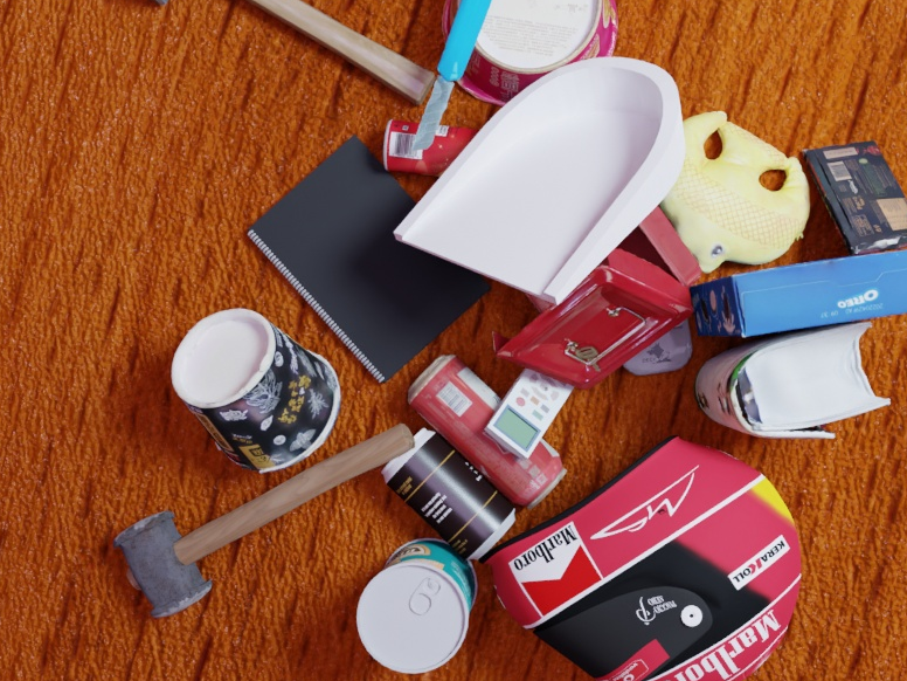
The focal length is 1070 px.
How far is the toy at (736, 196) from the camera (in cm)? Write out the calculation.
Edge pixels: (712, 110), (712, 271)
Actual size ≈ 15.9 cm
Apparent size = 271 - 110 = 161 px
Distance = focal length · actual size / apparent size = 1070 · 15.9 / 161 = 105.7 cm
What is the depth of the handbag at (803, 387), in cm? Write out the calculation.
Edge pixels: (699, 407), (865, 373)
Actual size ≈ 15.8 cm
Apparent size = √((865 - 699)² + (407 - 373)²) = 169 px
Distance = focal length · actual size / apparent size = 1070 · 15.8 / 169 = 100.0 cm
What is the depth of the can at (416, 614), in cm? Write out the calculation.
Edge pixels: (416, 539), (416, 674)
Actual size ≈ 12.9 cm
Apparent size = 674 - 539 = 135 px
Distance = focal length · actual size / apparent size = 1070 · 12.9 / 135 = 102.2 cm
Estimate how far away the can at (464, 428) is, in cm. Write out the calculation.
Edge pixels: (423, 371), (551, 491)
Actual size ≈ 17.4 cm
Apparent size = √((551 - 423)² + (491 - 371)²) = 175 px
Distance = focal length · actual size / apparent size = 1070 · 17.4 / 175 = 106.4 cm
